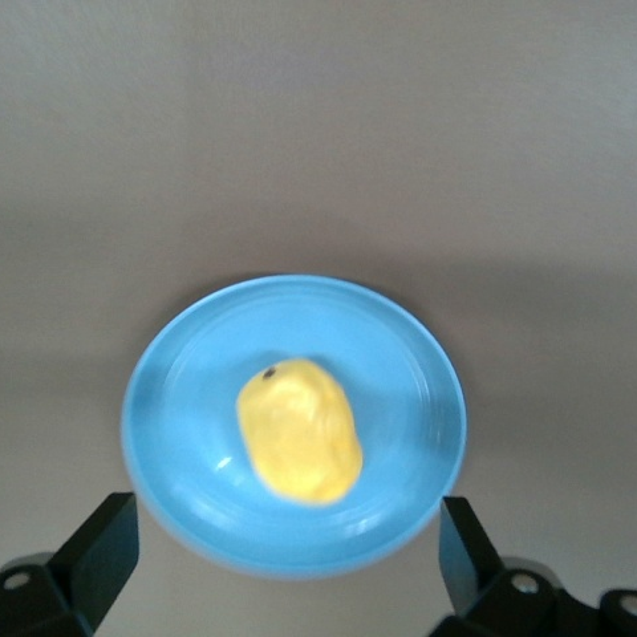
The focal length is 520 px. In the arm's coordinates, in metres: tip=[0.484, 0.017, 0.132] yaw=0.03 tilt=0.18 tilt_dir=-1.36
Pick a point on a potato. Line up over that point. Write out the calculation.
Potato: pixel (297, 429)
Spot straight below the gripper: (296, 379)
Error right in the picture ≈ 0.000 m
Error up in the picture ≈ -0.024 m
Picture right, in the arm's axes = (cos(yaw), sin(yaw)) = (cos(0.03), sin(0.03)) = (1.000, 0.030)
Picture up, in the arm's axes = (-sin(yaw), cos(yaw)) = (-0.030, 1.000)
Move = error right × picture right + error up × picture up = 0.000 × (1.000, 0.030) + (-0.024) × (-0.030, 1.000) = (0.001, -0.024) m
Target = tip + move = (0.484, 0.017) + (0.001, -0.024) = (0.485, -0.007) m
Length of the move = √(0.001² + (-0.024)²) = 0.024 m
Lined up to begin with (within 0.02 m)? 0.024 ≥ 0.02, so no
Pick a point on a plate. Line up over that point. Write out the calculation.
Plate: pixel (178, 398)
Spot straight below the gripper: (296, 379)
Error right in the picture ≈ -0.070 m
Error up in the picture ≈ -0.024 m
Picture right, in the arm's axes = (cos(yaw), sin(yaw)) = (cos(0.03), sin(0.03)) = (1.000, 0.030)
Picture up, in the arm's axes = (-sin(yaw), cos(yaw)) = (-0.030, 1.000)
Move = error right × picture right + error up × picture up = -0.070 × (1.000, 0.030) + (-0.024) × (-0.030, 1.000) = (-0.069, -0.026) m
Target = tip + move = (0.484, 0.017) + (-0.069, -0.026) = (0.415, -0.009) m
Length of the move = √((-0.069)² + (-0.026)²) = 0.074 m
Lined up to begin with (within 0.02 m)? 0.074 ≥ 0.02, so no
